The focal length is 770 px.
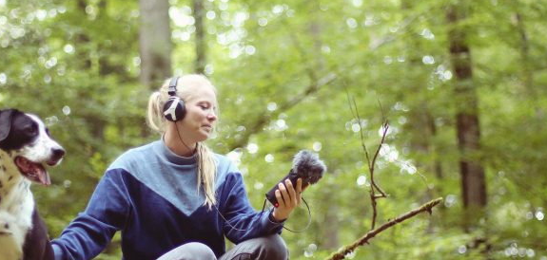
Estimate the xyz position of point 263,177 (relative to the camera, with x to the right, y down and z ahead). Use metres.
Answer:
(-0.13, 0.59, 9.37)

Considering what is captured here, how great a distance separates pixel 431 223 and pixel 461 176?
0.72m

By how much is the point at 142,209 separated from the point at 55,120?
5764mm

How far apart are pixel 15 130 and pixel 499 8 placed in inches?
245

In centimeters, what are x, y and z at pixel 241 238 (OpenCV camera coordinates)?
(-19, 63, 443)

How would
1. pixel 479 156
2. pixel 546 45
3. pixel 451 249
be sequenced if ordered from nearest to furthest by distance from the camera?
pixel 451 249, pixel 479 156, pixel 546 45

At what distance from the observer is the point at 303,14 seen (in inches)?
381

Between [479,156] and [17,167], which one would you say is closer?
[17,167]

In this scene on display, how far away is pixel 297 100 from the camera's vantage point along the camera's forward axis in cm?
901

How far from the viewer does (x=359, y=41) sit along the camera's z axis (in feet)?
32.7

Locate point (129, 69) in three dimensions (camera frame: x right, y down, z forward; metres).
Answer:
(-2.82, -1.18, 14.95)

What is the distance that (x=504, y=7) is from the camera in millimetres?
8424

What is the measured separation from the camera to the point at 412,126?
35.1ft

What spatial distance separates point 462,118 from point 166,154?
5911 mm

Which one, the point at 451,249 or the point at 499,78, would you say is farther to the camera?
the point at 499,78

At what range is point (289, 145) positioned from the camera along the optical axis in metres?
8.85

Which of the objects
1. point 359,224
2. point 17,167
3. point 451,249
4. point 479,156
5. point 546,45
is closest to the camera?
point 17,167

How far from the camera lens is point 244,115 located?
8.73m

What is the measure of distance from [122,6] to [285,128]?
7477 mm

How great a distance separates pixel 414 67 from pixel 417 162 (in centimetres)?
156

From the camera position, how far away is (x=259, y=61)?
9613mm

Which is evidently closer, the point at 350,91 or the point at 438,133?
the point at 350,91

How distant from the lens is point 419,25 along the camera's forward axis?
8.83 meters
